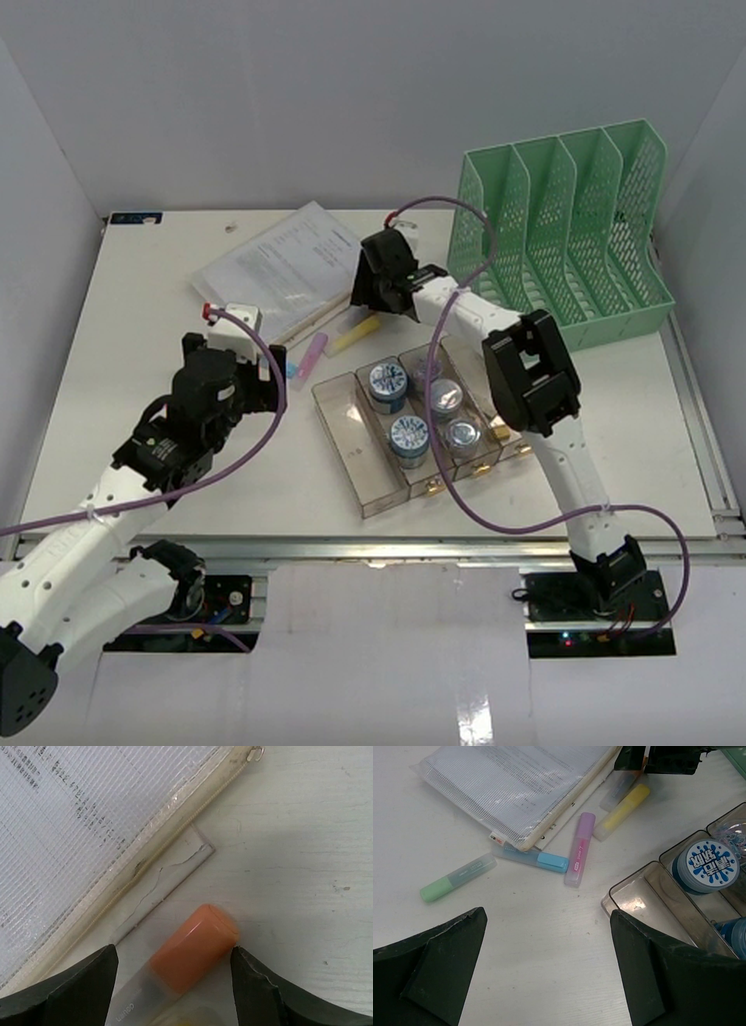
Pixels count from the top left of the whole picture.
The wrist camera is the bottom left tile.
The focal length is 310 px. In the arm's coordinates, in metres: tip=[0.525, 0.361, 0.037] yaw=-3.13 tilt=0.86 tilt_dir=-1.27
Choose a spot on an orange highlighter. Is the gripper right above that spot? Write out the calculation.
Orange highlighter: at (189, 948)
Going straight down, the gripper lands at: (173, 955)
Gap right in the image ~ 0.012 m
Gap up in the image ~ 0.005 m
Image right, in the arm's axes = (cos(yaw), sin(yaw)) = (cos(-3.13), sin(-3.13)) = (-1.000, -0.012)
Image up, in the arm's axes = (-sin(yaw), cos(yaw)) = (0.012, -1.000)
Move = gap right * image right + gap up * image up = 0.012 * (-1.000, -0.012) + 0.005 * (0.012, -1.000) = (-0.012, -0.005) m
New position = tip + move = (0.525, 0.361) + (-0.012, -0.005) = (0.513, 0.356) m
Length of the move = sqrt((-0.012)**2 + (-0.005)**2) = 0.013 m
Lined up (within 0.02 m)? 0.013 < 0.02, so yes
